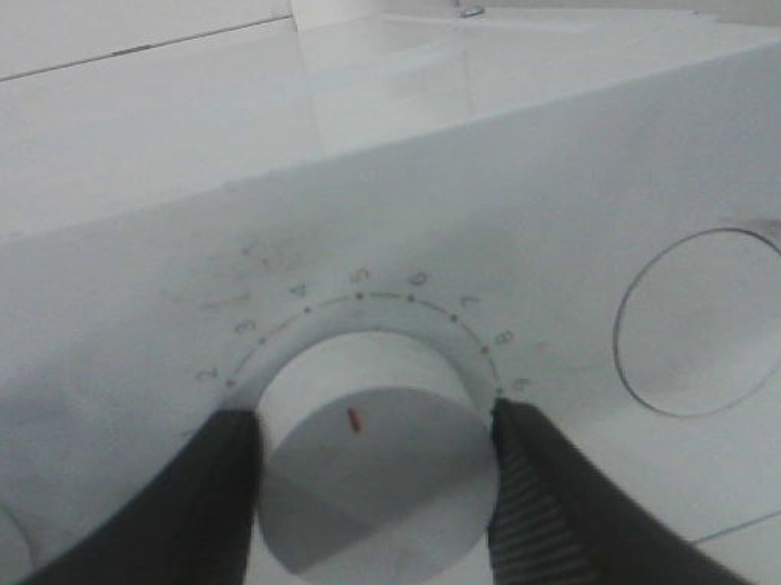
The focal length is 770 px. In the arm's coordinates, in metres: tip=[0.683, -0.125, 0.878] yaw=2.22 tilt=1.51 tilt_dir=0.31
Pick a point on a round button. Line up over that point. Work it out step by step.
Round button: pixel (707, 320)
Spot straight below the gripper: (370, 461)
Gap right in the image ≈ -0.011 m, after correcting for the viewing angle (in raw pixels, the point is right of the landing spot)
Gap up in the image ≈ -0.011 m, after correcting for the viewing angle (in raw pixels, the point is above the landing spot)
Image right, in the arm's axes = (cos(yaw), sin(yaw)) = (cos(2.22), sin(2.22)) = (-0.605, 0.797)
Image up, in the arm's axes = (-sin(yaw), cos(yaw)) = (-0.797, -0.605)
Move = gap right · image right + gap up · image up = -0.011 · (-0.605, 0.797) + (-0.011) · (-0.797, -0.605) = (0.015, -0.002) m
Goal = tip + move = (0.683, -0.125) + (0.015, -0.002) = (0.698, -0.127) m
Length of the move = √(0.015² + (-0.002)²) = 0.015 m
Already lined up (within 0.02 m)? 0.015 < 0.02, so yes
